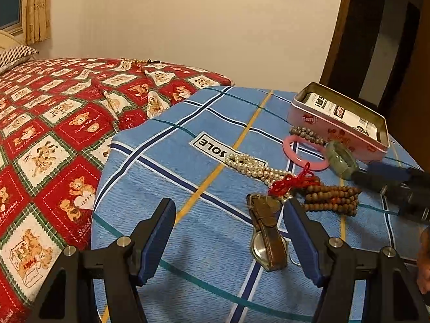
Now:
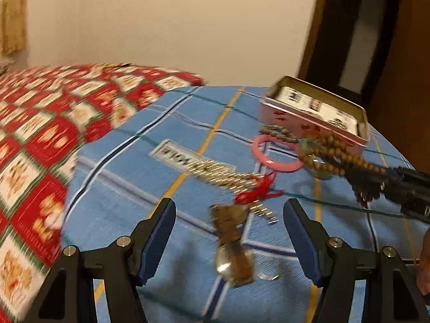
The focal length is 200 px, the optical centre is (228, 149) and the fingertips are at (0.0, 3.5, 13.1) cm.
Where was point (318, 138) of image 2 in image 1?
[342, 142]
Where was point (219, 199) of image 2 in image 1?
[255, 190]
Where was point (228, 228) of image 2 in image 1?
[264, 215]
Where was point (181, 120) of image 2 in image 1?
[216, 116]
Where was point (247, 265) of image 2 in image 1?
[281, 251]
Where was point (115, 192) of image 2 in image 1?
[153, 176]
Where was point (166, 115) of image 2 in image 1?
[202, 110]
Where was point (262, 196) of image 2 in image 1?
[293, 190]
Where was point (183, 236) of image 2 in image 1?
[221, 222]
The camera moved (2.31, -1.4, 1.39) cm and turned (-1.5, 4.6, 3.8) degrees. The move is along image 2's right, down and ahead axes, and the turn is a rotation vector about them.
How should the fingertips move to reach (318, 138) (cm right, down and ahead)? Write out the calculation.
Match in image 1: (342, 142)
Lens distortion: too large to triangulate
Estimated depth ≈ 30.6 cm
Right of the camera ≈ 14.9 cm
Down from the camera ≈ -1.8 cm
From the fingertips = (right, down, depth) − fingertips = (14.9, -1.8, 30.6) − (0.0, 3.5, 13.1) = (14.9, -5.3, 17.5) cm
Would the fingertips close on that exact spot? no
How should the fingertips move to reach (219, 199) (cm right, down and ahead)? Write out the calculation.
Match in image 1: (255, 190)
Lens distortion: small
Corrected for the turn = (255, 190) rotated by (1.5, -4.6, -3.8) degrees = (241, 183)
Disparity in x = 241 − 219 = 22 px
Pixels from centre = 241 − 228 = 13 px
Depth = (focal length × move right − pixels from centre × move ahead) ÷ disparity = (200 × 2.31 − 13 × 1.39) ÷ 22 = (462 − 18.07) ÷ 22 = 443.93 ÷ 22 = 20.2 cm
Right of the camera = (x − centre x) × depth ÷ focal length = (219 − 228) × 20.2 ÷ 200 = -0.9 cm
Down from the camera = (y − centre y) × depth ÷ focal length = (199 − 149) × 20.2 ÷ 200 = 5.0 cm
From the fingertips = (right, down, depth) − fingertips = (-0.9, 5.0, 20.2) − (0.0, 3.5, 13.1) = (-0.9, 1.5, 7.1) cm
Would the fingertips close on that exact spot? no
